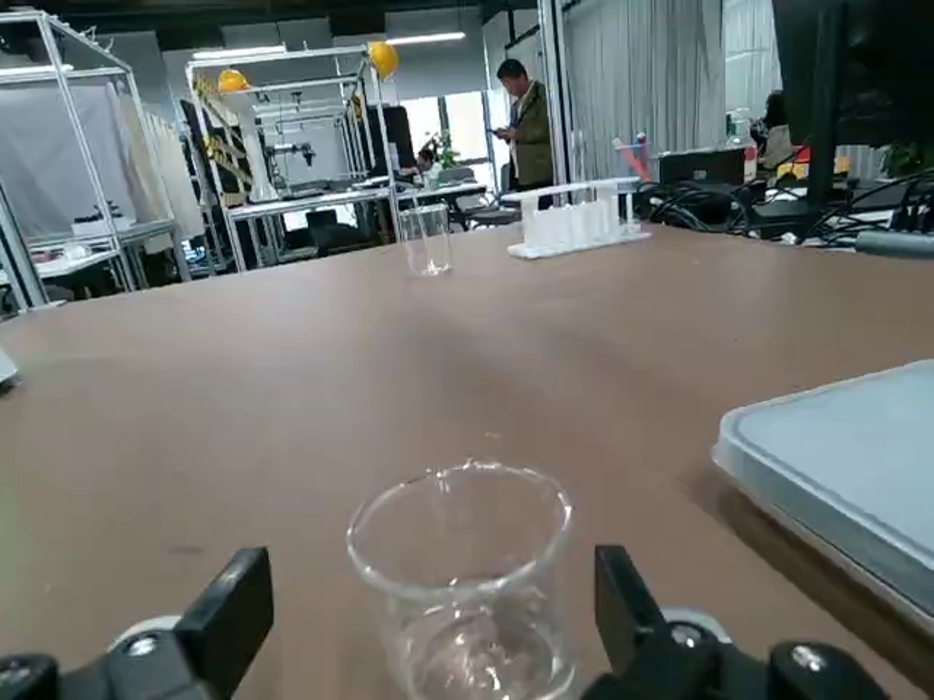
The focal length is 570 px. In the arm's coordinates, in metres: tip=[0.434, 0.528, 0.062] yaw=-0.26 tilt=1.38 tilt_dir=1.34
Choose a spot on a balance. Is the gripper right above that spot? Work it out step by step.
Balance: at (854, 467)
Spot straight below the gripper: (444, 585)
Error right in the picture ~ 0.144 m
Error up in the picture ~ 0.047 m
Picture right, in the arm's axes = (cos(yaw), sin(yaw)) = (cos(-0.26), sin(-0.26)) = (0.966, -0.257)
Picture up, in the arm's axes = (-sin(yaw), cos(yaw)) = (0.257, 0.966)
Move = error right * picture right + error up * picture up = 0.144 * (0.966, -0.257) + 0.047 * (0.257, 0.966) = (0.151, 0.008) m
New position = tip + move = (0.434, 0.528) + (0.151, 0.008) = (0.585, 0.536) m
Length of the move = sqrt(0.151**2 + 0.008**2) = 0.151 m
Lined up (within 0.02 m)? 0.151 >= 0.02, so no
